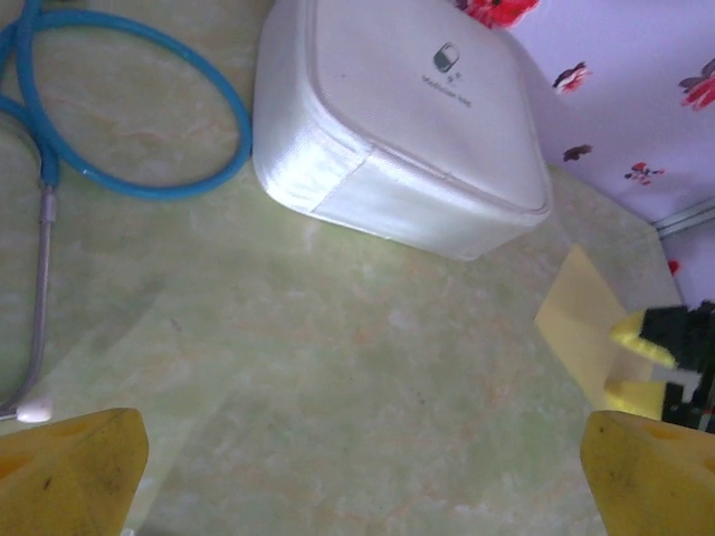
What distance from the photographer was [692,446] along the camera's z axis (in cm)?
7.3

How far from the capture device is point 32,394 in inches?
8.20

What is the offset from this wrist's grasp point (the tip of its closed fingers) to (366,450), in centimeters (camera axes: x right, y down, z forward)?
(0.5, 9.6, 20.5)

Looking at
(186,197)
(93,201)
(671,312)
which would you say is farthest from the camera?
(671,312)

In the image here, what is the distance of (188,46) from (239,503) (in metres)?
0.33

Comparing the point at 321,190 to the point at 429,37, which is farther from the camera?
the point at 429,37

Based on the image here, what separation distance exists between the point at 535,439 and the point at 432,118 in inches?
11.80

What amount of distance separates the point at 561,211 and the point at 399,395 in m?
0.41

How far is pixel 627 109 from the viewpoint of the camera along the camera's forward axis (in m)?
0.58

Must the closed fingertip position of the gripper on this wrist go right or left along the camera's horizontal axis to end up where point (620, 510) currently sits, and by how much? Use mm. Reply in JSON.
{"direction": "right", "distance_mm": 48}

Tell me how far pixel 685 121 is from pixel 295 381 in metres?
0.65

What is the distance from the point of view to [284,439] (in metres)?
0.27

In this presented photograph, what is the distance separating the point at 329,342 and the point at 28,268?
0.18m

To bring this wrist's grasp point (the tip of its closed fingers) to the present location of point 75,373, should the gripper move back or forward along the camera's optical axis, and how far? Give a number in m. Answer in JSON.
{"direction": "forward", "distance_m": 0.126}

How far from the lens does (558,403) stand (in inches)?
17.35

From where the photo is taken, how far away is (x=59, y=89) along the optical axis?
10.66 inches

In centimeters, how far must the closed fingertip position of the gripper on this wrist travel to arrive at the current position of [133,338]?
19.5

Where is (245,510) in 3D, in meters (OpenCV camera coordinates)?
(-0.063, 0.136, 0.243)

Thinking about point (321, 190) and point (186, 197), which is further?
point (321, 190)

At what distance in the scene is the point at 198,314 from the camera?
10.60 inches

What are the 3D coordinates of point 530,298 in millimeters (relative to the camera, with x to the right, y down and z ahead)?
(190, 34, 482)

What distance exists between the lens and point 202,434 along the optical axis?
245 millimetres

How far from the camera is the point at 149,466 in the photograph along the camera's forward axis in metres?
0.23

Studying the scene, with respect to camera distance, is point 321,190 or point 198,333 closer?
point 198,333

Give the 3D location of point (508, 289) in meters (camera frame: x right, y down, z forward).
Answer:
(0.161, 0.023, 0.465)

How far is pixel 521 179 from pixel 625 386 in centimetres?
29.6

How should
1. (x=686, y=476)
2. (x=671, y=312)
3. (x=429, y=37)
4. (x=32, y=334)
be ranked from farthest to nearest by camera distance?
(x=671, y=312) → (x=429, y=37) → (x=32, y=334) → (x=686, y=476)
